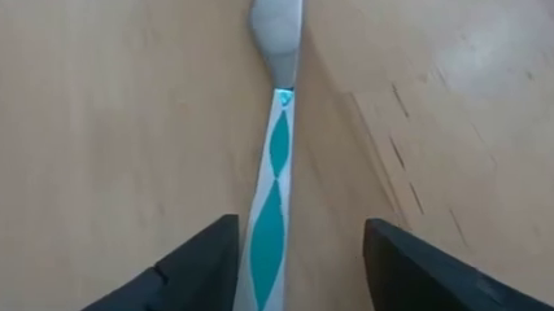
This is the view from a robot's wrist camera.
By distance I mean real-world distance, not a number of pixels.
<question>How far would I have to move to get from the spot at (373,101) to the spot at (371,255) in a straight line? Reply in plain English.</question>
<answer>In the real scene, the spot at (373,101) and the spot at (371,255) are separated by 2.4 inches, point to point.</answer>
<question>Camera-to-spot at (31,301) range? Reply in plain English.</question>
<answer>In camera coordinates, the spot at (31,301) has a depth of 3.8 inches.</answer>
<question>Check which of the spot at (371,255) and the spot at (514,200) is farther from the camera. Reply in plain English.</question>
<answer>In terms of distance to the camera, between the spot at (371,255) and the spot at (514,200) the larger belongs to the spot at (514,200).</answer>
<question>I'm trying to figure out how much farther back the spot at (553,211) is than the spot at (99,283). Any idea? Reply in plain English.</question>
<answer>The front-to-back separation from the spot at (99,283) back to the spot at (553,211) is 1.2 inches.</answer>
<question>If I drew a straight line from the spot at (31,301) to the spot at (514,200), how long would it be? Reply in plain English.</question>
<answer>The distance separating the spot at (31,301) and the spot at (514,200) is roughly 5.4 inches.</answer>
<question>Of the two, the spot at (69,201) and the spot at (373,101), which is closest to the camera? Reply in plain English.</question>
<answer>Weighing the spot at (69,201) against the spot at (373,101) for camera distance, the nearer is the spot at (69,201).</answer>
